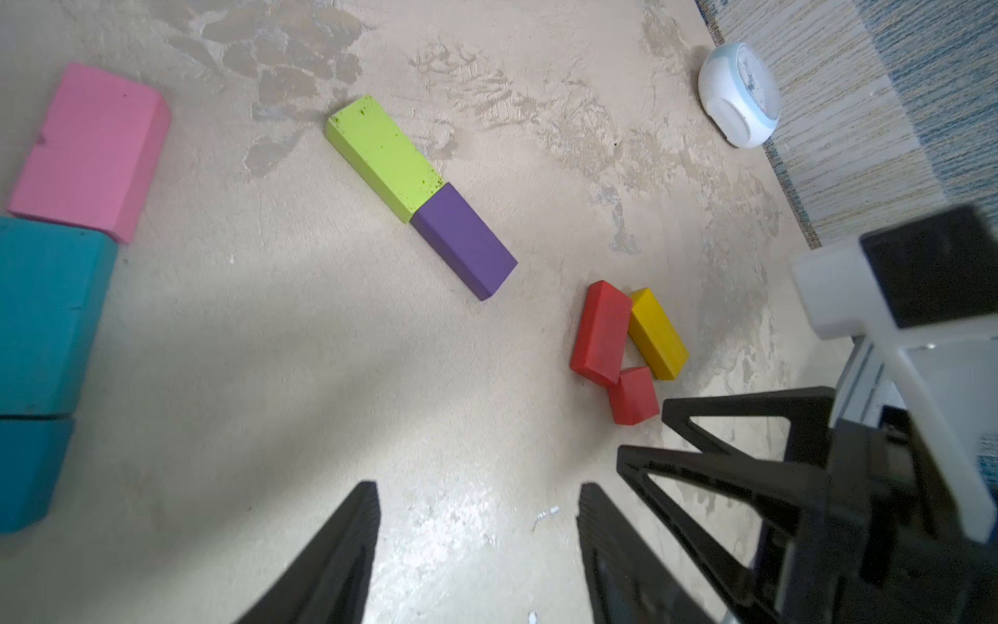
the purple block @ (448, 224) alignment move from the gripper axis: left by 20 mm, up by 37 mm
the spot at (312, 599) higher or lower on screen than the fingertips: lower
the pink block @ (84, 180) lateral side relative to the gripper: left
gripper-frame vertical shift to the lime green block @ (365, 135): up by 79 mm
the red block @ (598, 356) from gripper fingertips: 152 mm
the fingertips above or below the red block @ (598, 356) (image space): below
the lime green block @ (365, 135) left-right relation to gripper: left
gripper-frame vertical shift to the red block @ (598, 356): down by 43 mm
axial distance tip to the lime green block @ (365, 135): 140 mm
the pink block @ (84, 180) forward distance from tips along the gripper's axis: 72 mm
